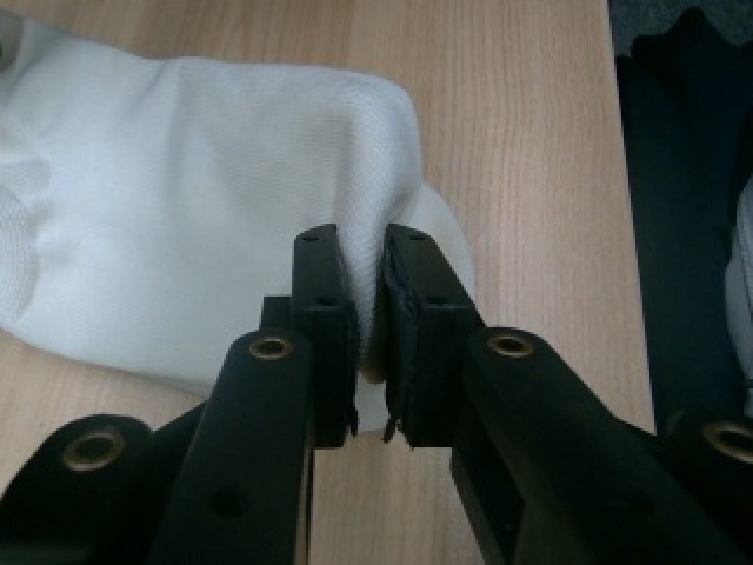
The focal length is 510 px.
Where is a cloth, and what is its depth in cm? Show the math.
Pixel: (128, 175)
Edges: (119, 366), (170, 62)
Apparent span = sqrt((170 - 119)^2 + (366 - 62)^2) = 308 px
Physical span: about 8.5 cm
Distance from the camera = focal length * physical span / apparent span = 510 * 8.5 / 308 = 14.1 cm
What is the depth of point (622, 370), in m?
0.127
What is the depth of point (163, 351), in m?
0.123
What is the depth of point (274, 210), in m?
0.122
